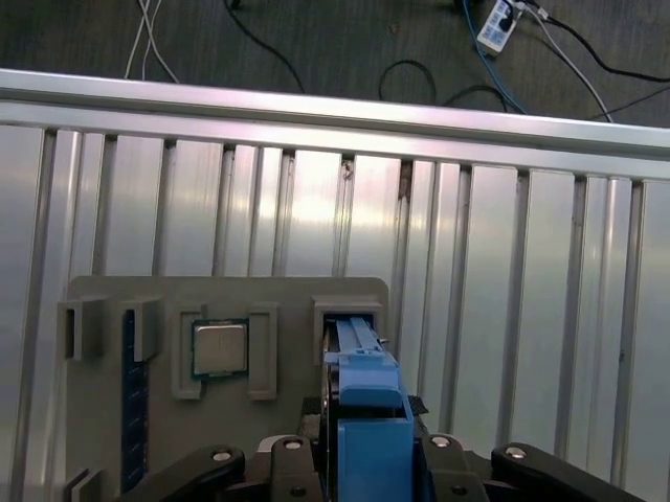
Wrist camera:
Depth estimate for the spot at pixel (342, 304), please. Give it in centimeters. around 23.9 centimeters
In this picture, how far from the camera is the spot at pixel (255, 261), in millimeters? around 277 millimeters
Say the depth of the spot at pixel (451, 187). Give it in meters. around 0.282 meters
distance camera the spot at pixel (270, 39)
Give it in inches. around 44.2 inches
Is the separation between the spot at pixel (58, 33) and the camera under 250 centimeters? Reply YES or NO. YES
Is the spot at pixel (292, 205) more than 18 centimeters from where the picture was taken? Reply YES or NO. YES
